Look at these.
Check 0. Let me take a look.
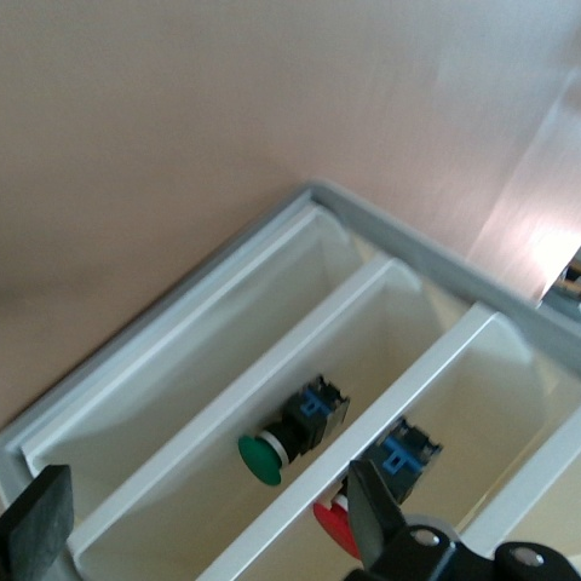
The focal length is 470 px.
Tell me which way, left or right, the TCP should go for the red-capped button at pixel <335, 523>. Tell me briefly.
Easy: right.

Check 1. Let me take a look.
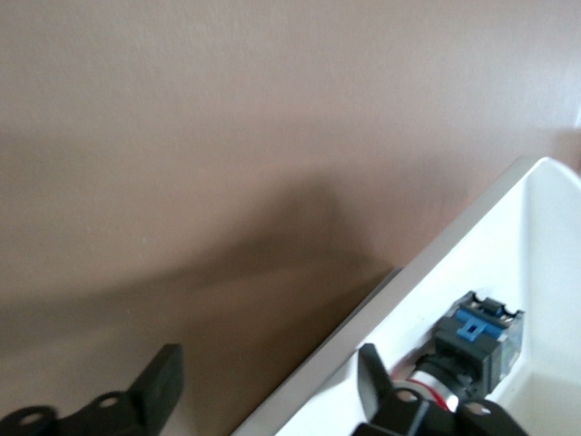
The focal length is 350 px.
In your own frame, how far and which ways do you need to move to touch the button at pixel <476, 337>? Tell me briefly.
About 10.5cm to the right, 0.2cm up and 1.6cm forward.

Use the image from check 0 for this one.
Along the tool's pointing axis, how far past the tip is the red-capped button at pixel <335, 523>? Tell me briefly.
8.3cm along the approach axis.

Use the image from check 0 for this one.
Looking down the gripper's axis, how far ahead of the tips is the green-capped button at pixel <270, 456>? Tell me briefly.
I'd say 13.3cm.

